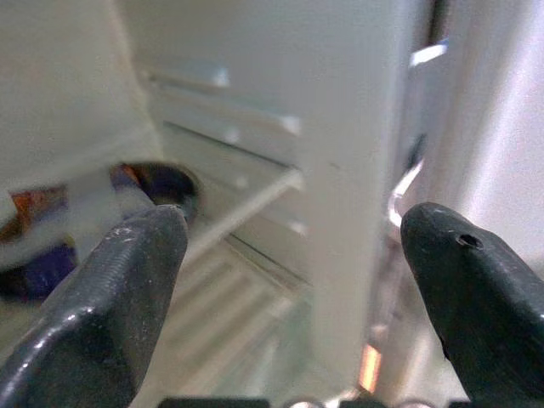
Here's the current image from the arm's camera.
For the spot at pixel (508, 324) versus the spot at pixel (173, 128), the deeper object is the spot at pixel (173, 128).
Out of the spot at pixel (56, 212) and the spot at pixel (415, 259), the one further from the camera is the spot at pixel (56, 212).
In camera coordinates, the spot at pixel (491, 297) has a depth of 64 mm.
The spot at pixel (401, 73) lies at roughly 251 mm from the camera.
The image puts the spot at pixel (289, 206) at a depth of 415 mm.
